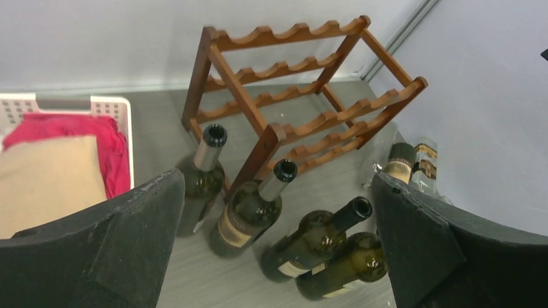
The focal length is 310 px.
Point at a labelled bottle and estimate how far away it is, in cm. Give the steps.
Position in the image: (402, 156)
Opposite edges: (389, 157), (413, 165)
Apparent size = √((413 − 389)² + (165 − 157)²) = 25 px
Actual size ≈ 6.4 cm
Distance = focal length × actual size ÷ apparent size = 310 × 6.4 ÷ 25 = 79.4 cm
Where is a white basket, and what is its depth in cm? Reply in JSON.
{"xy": [3, 107], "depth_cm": 52.1}
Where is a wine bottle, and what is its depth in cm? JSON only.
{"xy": [199, 167], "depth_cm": 40.6}
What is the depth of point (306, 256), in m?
0.46
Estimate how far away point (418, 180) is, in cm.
81.3
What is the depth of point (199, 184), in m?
0.42
